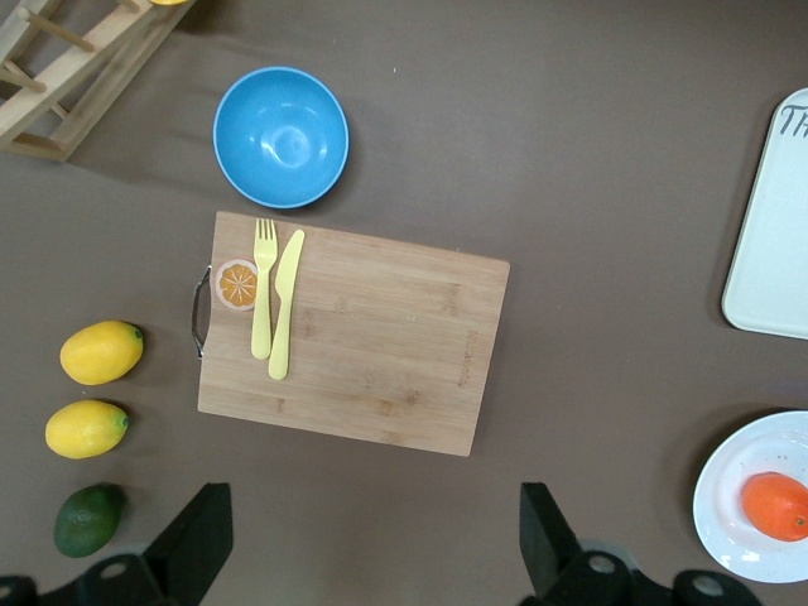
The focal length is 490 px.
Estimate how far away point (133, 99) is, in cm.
53.0
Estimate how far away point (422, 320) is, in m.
0.557
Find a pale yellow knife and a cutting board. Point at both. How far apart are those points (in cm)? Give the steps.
Pale yellow knife: pixel (287, 268), depth ≈ 54.4 cm
Cutting board: pixel (397, 318), depth ≈ 55.7 cm
Difference in the image plane ≈ 13.4 cm
Depth difference = 55.7 - 54.4 = 1.3 cm
Straight-line distance = sqrt(difference in the image plane^2 + depth difference^2) = sqrt(13.4^2 + 1.3^2) = 13.5 cm
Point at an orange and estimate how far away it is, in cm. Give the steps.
Location: (773, 498)
Edges: (774, 472), (774, 538)
Apparent span = 538 - 472 = 66 px
Real span ≈ 7.4 cm
Distance from the camera = focal length * real span / apparent span = 490 * 7.4 / 66 = 54.9 cm
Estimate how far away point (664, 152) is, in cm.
53.9
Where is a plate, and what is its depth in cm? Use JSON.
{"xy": [773, 445], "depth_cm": 59.3}
